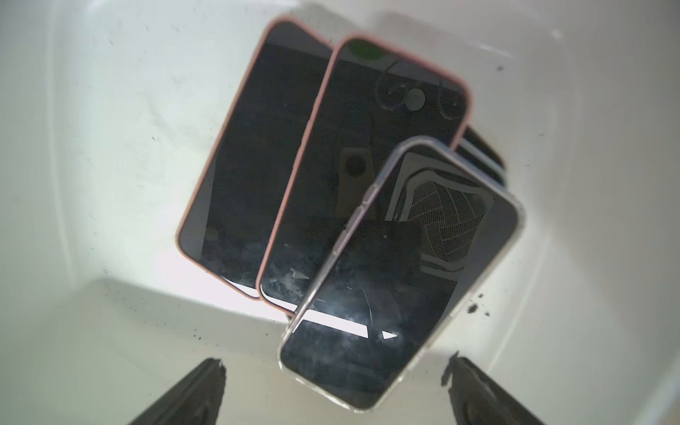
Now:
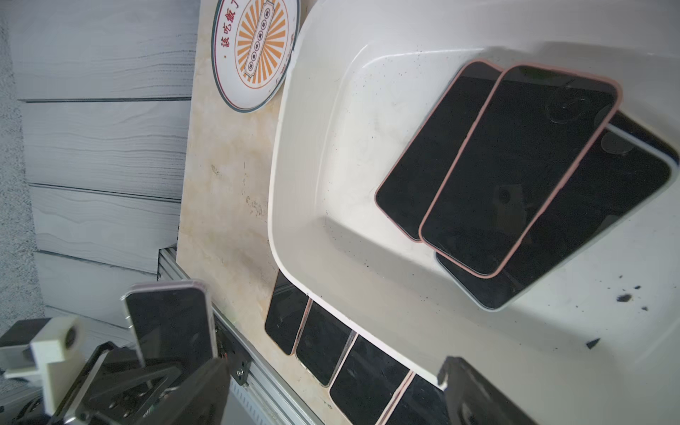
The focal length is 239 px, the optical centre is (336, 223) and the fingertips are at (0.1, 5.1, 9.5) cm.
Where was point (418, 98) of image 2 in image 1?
[216, 74]
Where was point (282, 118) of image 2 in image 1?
out of view
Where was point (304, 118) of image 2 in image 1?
out of view
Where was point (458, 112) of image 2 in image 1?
[274, 104]
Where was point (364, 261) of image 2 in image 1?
[193, 332]
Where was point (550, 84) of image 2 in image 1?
[374, 67]
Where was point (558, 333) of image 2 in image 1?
[426, 356]
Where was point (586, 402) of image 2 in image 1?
out of view
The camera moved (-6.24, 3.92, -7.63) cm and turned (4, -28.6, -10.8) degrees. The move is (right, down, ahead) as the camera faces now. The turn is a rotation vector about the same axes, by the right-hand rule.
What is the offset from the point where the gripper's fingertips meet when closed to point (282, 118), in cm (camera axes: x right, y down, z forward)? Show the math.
Match in image 1: out of view, so can't triangulate
Depth by eye ≈ 25.1 cm
Right of the camera ≈ -5.6 cm
Down from the camera ≈ -10.4 cm
Offset = (right, down, depth) − fingertips = (-5.6, -10.4, 25.1) − (0.1, 5.1, 9.5) = (-5.7, -15.5, 15.6) cm
Would the fingertips close on that exact spot? no
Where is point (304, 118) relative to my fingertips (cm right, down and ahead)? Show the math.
Match in image 1: out of view, so can't triangulate
Depth by eye ≈ 26.1 cm
Right of the camera ≈ -3.5 cm
Down from the camera ≈ -10.8 cm
Offset = (right, down, depth) − fingertips = (-3.5, -10.8, 26.1) − (0.1, 5.1, 9.5) = (-3.6, -15.9, 16.6) cm
Would the fingertips close on that exact spot? no
